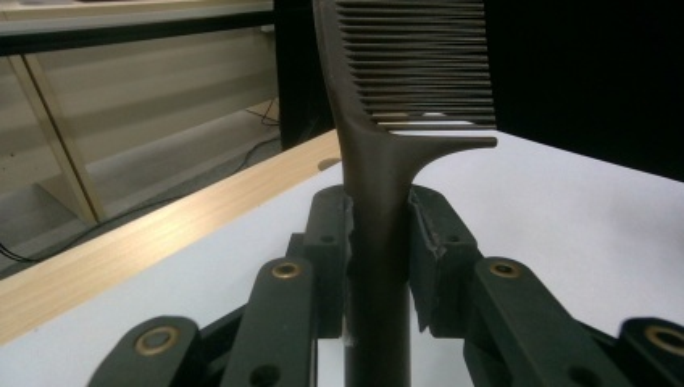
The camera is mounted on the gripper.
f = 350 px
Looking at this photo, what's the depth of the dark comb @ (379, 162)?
8.2 centimetres
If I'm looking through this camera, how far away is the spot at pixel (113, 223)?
133.4 centimetres
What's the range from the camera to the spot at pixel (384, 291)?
8.5 centimetres
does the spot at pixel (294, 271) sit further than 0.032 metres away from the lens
Yes
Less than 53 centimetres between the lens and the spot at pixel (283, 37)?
No
